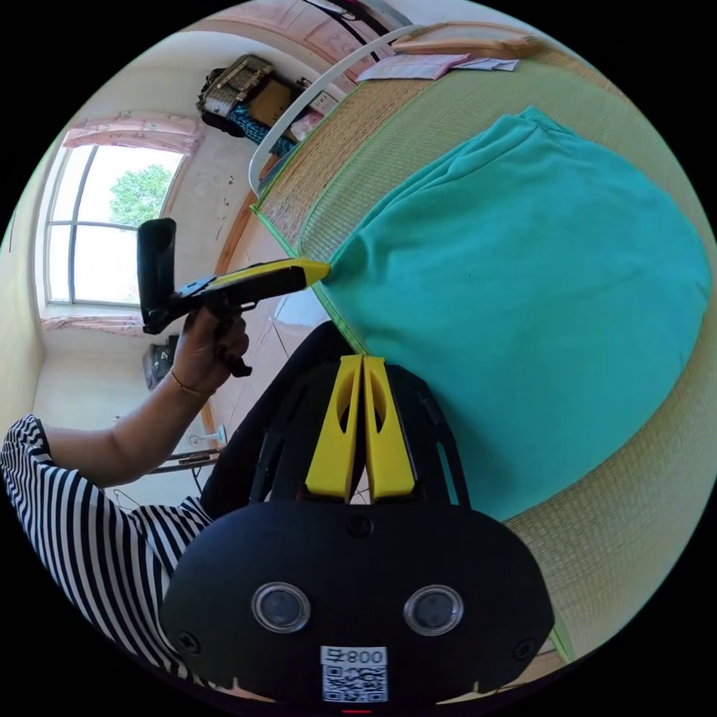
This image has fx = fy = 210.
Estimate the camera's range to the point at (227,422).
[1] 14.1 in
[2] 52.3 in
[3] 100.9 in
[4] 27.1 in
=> [3] 100.9 in
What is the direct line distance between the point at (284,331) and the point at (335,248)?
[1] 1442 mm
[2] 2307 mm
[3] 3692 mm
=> [1] 1442 mm
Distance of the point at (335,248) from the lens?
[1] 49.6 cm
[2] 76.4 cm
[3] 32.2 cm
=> [3] 32.2 cm
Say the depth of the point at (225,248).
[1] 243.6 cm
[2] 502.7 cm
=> [1] 243.6 cm
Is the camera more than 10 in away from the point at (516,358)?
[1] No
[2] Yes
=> [1] No
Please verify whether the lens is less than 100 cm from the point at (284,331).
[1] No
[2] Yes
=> [1] No
